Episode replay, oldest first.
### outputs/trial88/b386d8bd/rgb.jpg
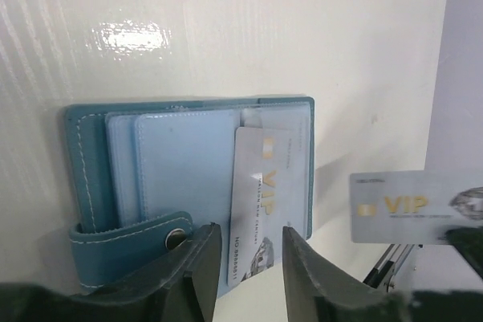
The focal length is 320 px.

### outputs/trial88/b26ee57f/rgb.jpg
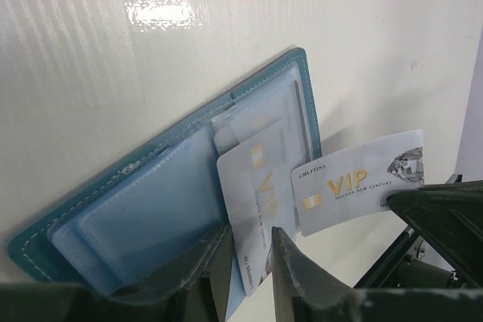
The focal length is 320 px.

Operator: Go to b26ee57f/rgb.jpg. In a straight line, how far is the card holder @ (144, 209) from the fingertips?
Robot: 0.049 m in a straight line.
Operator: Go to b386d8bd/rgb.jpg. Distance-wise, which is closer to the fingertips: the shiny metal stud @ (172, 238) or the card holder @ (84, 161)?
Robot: The shiny metal stud, it's closer.
